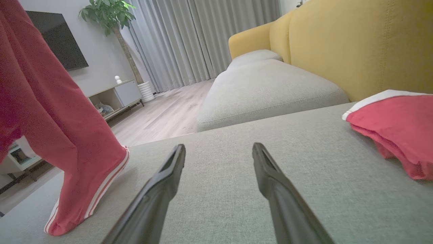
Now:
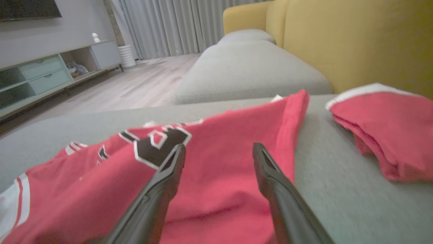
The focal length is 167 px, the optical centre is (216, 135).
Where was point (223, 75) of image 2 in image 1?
[238, 98]
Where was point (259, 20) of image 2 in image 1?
[263, 41]
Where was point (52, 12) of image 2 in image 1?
[80, 63]
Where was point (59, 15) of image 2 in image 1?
[86, 65]
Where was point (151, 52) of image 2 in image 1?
[167, 85]
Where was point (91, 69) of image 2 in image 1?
[116, 107]
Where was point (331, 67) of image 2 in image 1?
[342, 75]
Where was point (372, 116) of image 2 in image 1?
[388, 122]
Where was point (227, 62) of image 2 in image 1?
[240, 86]
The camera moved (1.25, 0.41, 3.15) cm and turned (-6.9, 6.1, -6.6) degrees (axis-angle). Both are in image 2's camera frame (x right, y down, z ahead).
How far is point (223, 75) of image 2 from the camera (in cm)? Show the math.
Same point in image 1: (238, 98)
Lens distortion: small
Corrected for the turn = (238, 98) rotated by (6.9, -6.1, 6.6) degrees = (226, 79)
Parallax in y = 79 - 75 = 4 px, too small to triangulate
Depth: about 61.0 cm
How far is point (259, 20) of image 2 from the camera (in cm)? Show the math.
Same point in image 1: (263, 41)
Lens distortion: small
Corrected for the turn = (263, 41) rotated by (6.9, -6.1, 6.6) degrees = (259, 21)
Parallax in y = 21 - 20 = 1 px, too small to triangulate
Depth: about 225.8 cm
